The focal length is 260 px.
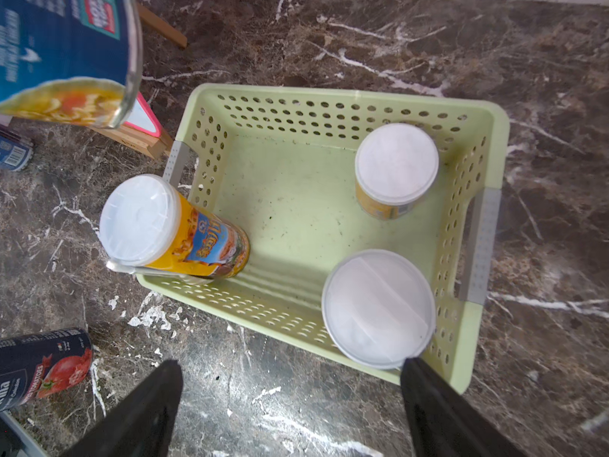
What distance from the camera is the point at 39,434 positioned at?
0.328 m

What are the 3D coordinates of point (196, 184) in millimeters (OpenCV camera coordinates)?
(-128, -48, 294)

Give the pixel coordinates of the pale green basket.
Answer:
[281, 312]

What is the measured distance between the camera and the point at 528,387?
24.0 centimetres

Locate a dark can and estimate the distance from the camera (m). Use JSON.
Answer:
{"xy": [13, 372], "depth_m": 0.250}

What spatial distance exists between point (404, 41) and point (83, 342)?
555 mm

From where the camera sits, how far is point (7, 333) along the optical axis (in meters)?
0.371

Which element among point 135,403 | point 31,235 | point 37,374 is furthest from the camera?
point 31,235

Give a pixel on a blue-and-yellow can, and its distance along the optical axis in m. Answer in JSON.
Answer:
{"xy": [43, 51], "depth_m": 0.101}

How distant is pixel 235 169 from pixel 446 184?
25.0 centimetres

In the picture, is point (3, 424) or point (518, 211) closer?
point (518, 211)

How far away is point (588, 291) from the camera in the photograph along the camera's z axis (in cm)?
24.5

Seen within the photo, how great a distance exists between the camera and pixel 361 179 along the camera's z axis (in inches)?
8.84

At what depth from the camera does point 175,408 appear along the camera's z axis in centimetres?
8.9

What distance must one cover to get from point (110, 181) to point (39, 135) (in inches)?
8.32

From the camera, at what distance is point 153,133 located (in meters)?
0.311

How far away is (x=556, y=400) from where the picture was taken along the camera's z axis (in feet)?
0.770

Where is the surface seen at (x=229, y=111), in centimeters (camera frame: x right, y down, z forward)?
(-9.1, -13.0, 30.1)

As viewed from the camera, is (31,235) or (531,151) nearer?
(531,151)

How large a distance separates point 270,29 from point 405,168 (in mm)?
305
